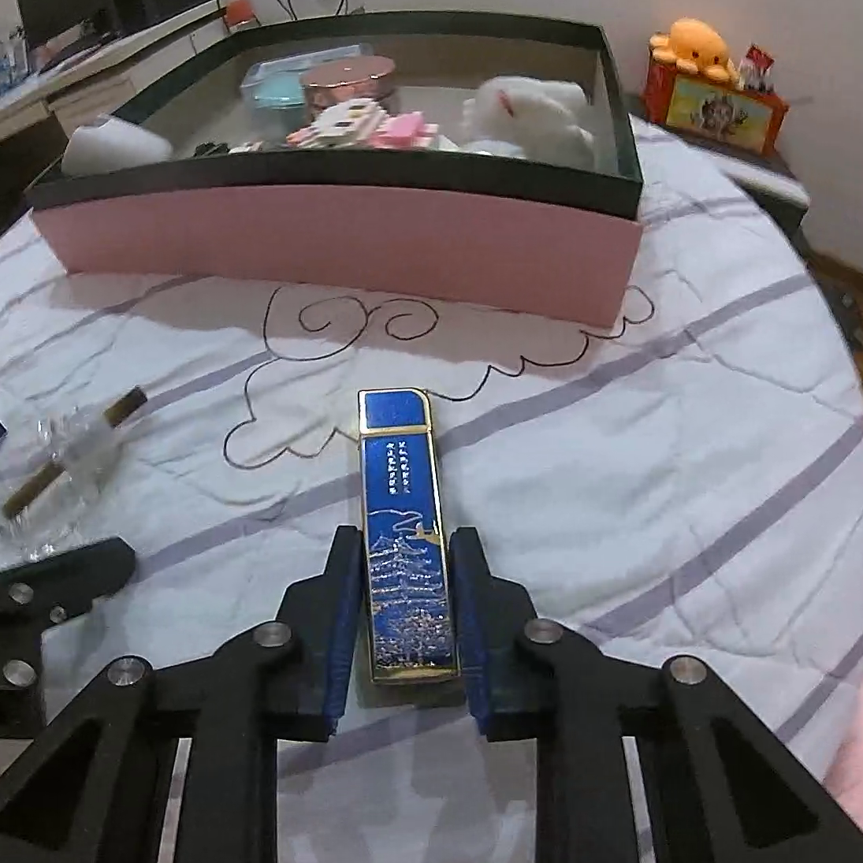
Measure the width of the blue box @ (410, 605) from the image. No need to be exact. 0.02 m
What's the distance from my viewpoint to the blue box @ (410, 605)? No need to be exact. 0.10 m
